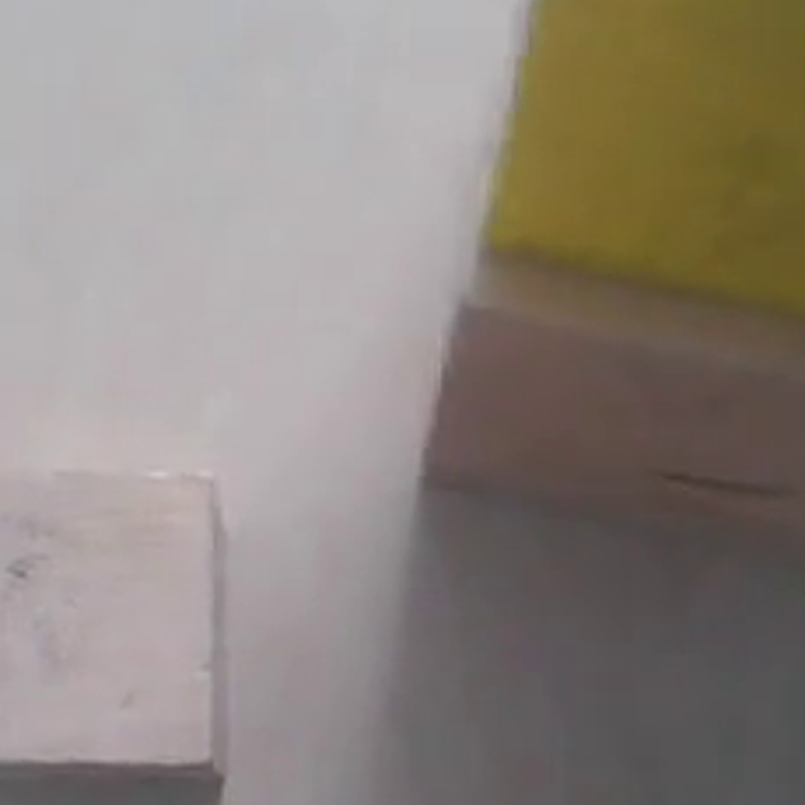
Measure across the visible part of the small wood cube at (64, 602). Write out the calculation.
Actual span: about 3.9 cm
Opposite edges: (64, 474), (64, 771)
Apparent span = 771 - 474 = 297 px
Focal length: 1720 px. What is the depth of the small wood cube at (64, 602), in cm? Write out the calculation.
Depth = focal length * actual span / apparent span = 1720 * 3.9 / 297 = 22.6 cm
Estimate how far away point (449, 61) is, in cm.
28.3
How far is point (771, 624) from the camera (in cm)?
25.6
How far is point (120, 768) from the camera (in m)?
0.226
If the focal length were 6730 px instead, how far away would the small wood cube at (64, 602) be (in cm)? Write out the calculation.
Depth = focal length * actual span / apparent span = 6730 * 3.9 / 297 = 88.4 cm
